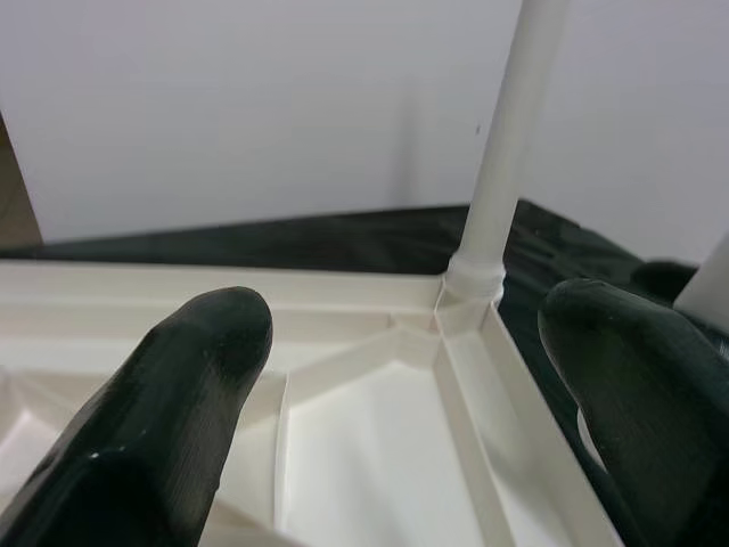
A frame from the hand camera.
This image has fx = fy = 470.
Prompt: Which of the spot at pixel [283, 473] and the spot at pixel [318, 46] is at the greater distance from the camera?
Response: The spot at pixel [318, 46]

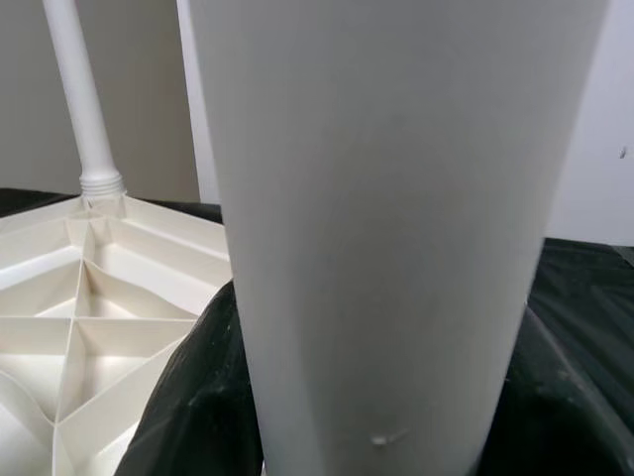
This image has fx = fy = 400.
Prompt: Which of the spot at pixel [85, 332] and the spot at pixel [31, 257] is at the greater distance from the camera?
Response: The spot at pixel [31, 257]

